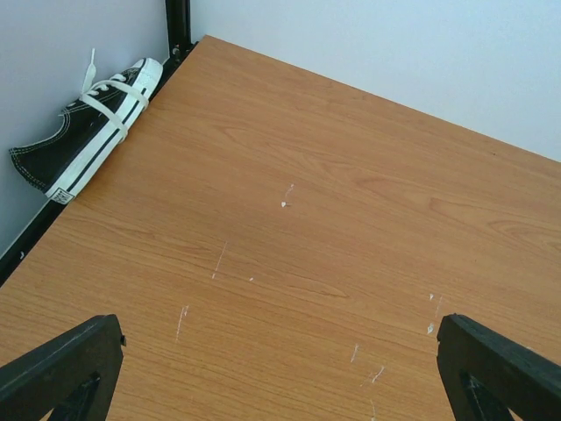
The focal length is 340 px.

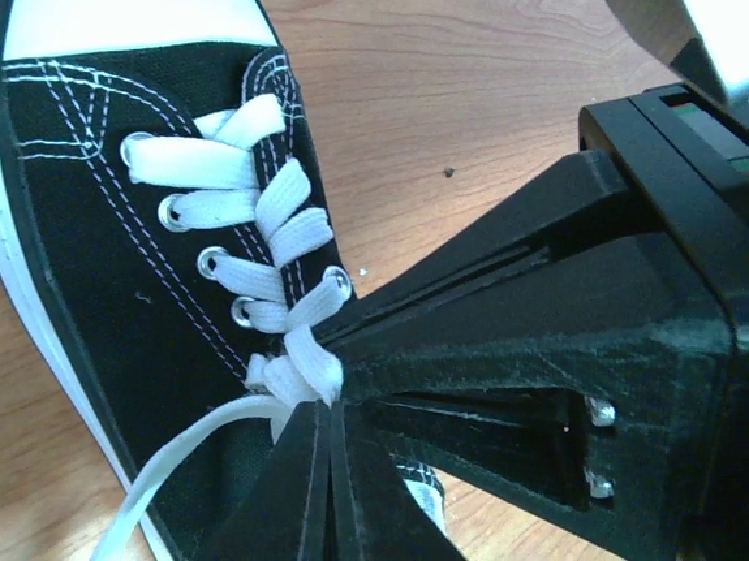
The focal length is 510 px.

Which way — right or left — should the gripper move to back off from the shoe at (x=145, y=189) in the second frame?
right
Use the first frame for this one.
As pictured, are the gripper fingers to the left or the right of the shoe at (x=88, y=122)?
right
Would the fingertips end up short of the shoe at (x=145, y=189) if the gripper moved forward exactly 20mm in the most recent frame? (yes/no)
yes
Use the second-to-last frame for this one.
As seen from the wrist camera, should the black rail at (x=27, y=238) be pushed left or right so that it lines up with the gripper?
right
